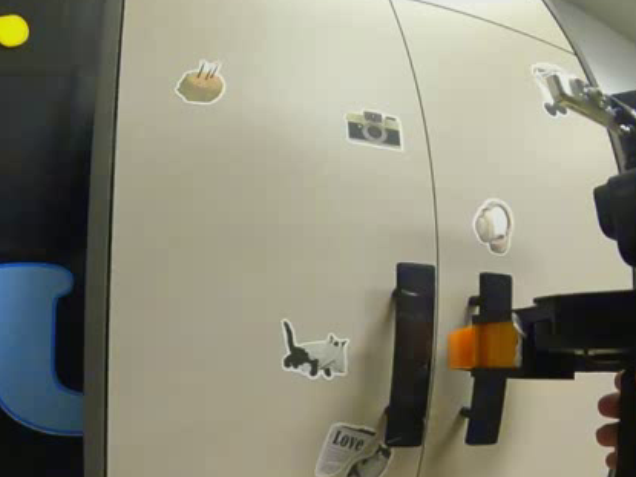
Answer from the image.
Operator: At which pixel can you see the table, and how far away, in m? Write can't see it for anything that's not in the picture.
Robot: can't see it
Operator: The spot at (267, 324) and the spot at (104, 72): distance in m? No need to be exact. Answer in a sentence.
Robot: The spot at (267, 324) and the spot at (104, 72) sit about 0.26 m from each other.
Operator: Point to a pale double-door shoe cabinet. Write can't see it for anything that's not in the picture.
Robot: (259, 312)
